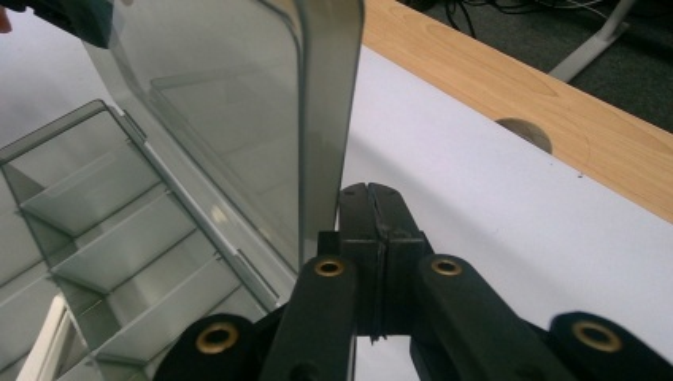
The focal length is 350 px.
the spot at pixel (x=478, y=170) camera range:
22.9 cm
distance from camera to the spot at pixel (x=503, y=16):
139.9 cm
depth to the spot at pixel (x=370, y=323):
7.9 cm
the spot at pixel (x=646, y=177) to the spot at pixel (x=370, y=323) straight line:
26.4 cm
the spot at pixel (x=473, y=154) camera range:
23.5 cm
the spot at pixel (x=75, y=350) vs the spot at pixel (x=646, y=177) nearer:
the spot at pixel (x=75, y=350)
the spot at pixel (x=542, y=154) depth:
23.2 cm
